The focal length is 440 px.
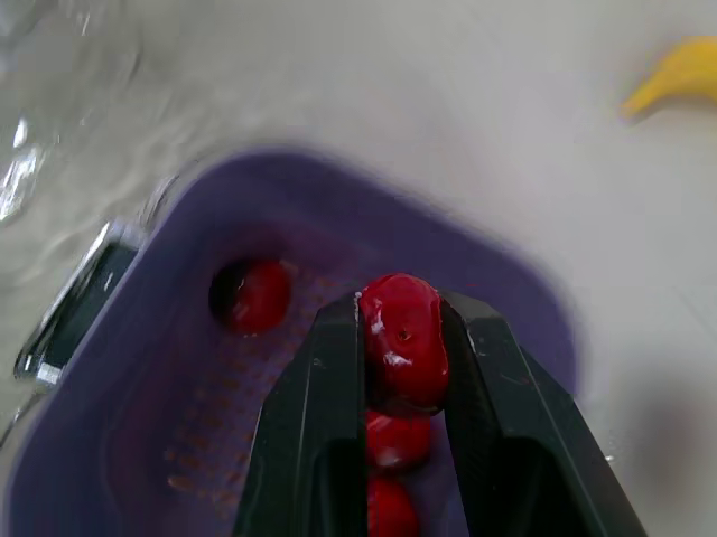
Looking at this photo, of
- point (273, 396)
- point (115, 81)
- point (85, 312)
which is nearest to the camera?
point (273, 396)

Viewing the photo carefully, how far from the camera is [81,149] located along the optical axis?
189 mm

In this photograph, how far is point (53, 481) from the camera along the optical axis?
113mm

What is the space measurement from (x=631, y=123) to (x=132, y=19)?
274 millimetres

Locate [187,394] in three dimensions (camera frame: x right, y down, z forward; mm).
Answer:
(-64, 47, 162)

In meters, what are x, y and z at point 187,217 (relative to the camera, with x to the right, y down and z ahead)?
(-0.049, -0.015, 0.125)

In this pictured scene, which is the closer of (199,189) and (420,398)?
(420,398)

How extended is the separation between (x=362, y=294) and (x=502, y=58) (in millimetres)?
218

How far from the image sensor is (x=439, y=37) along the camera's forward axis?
0.242 m

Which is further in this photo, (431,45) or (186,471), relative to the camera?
(431,45)

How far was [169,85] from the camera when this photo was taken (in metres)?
0.202

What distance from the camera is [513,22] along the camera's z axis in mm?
257

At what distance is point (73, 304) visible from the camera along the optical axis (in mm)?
112

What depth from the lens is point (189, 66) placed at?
0.676 feet

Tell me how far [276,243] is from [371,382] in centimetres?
9.7

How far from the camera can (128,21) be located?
0.668 ft

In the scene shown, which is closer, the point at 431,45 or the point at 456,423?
the point at 456,423

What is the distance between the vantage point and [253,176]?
0.435ft

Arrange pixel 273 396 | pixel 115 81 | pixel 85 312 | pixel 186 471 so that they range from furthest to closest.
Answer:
pixel 115 81
pixel 186 471
pixel 85 312
pixel 273 396

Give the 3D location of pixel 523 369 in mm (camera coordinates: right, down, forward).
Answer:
(25, 15, 66)

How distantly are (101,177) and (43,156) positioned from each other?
0.025m

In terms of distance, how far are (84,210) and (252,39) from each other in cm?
11.4

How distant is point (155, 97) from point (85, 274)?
11.9 cm
